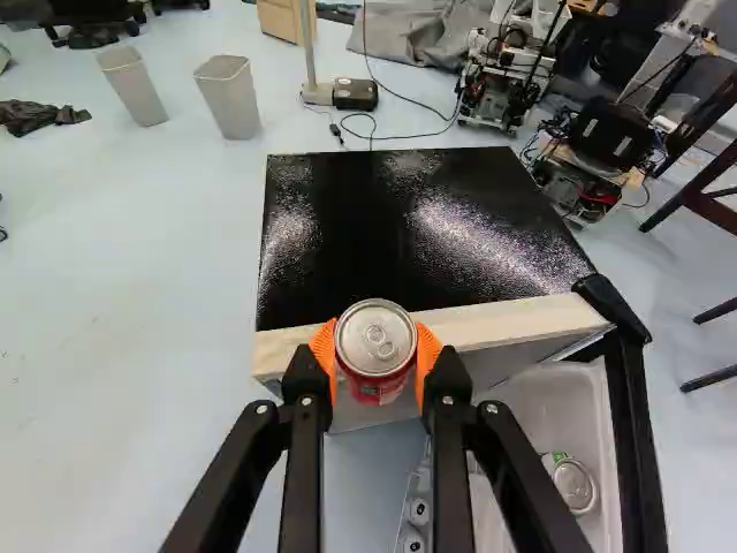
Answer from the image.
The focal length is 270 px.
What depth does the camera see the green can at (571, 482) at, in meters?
0.300 meters.
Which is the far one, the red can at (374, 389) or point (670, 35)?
Point (670, 35).
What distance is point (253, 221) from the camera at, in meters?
1.487 meters.
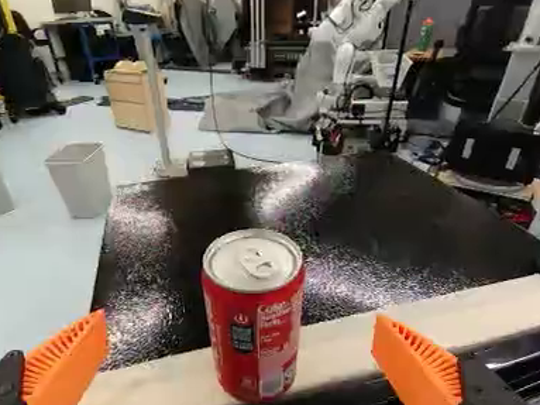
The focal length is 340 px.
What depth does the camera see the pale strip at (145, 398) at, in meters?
0.220 meters.
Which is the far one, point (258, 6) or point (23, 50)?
Point (258, 6).
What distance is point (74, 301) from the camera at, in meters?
1.394 meters.
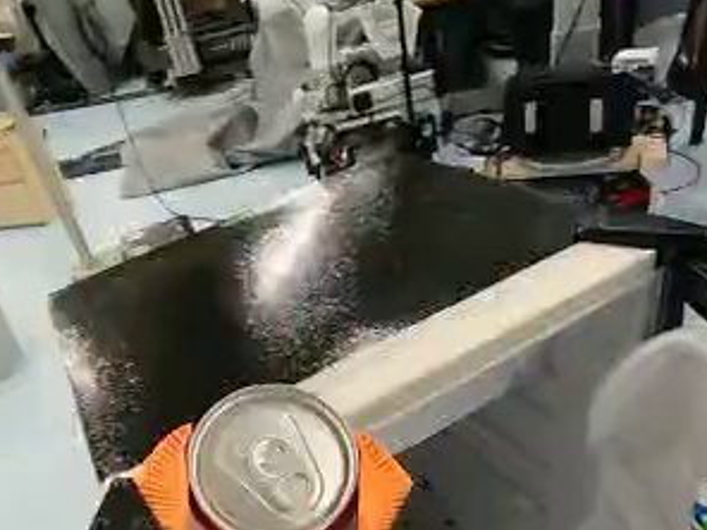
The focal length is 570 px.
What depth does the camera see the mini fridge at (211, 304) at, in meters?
0.525 meters.
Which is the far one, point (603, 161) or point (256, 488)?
Point (603, 161).
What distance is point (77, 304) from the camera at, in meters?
0.571 meters.
